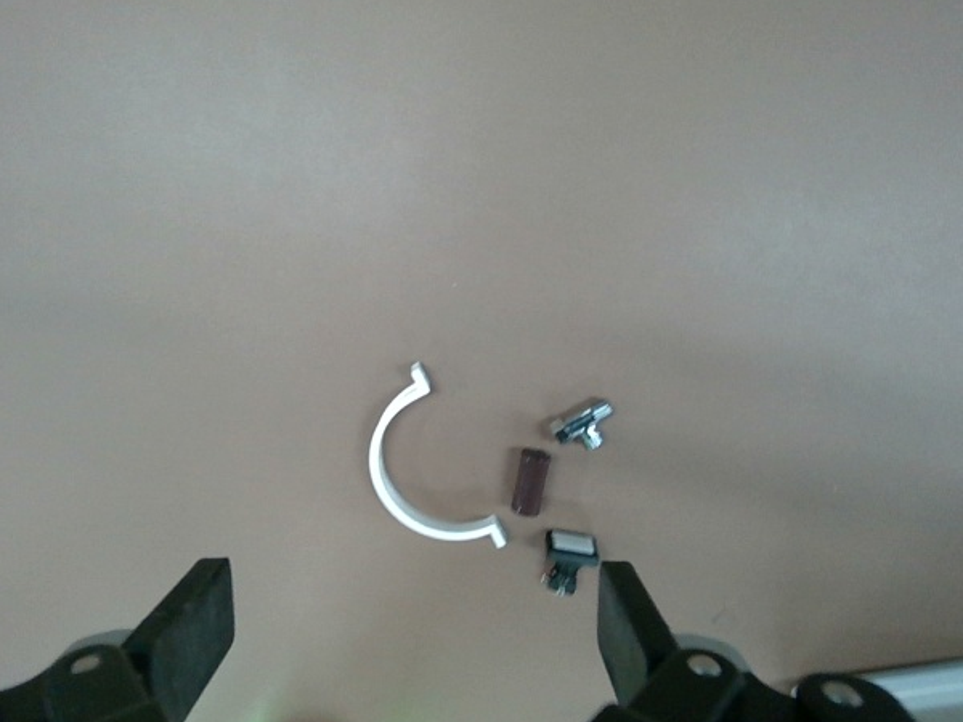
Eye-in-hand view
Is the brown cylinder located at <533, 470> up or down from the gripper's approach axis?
It's down in the gripper's frame.
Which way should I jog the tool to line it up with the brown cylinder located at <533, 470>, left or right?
I'd say right.
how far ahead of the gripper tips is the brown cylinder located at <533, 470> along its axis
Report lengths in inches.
16.7 inches more.
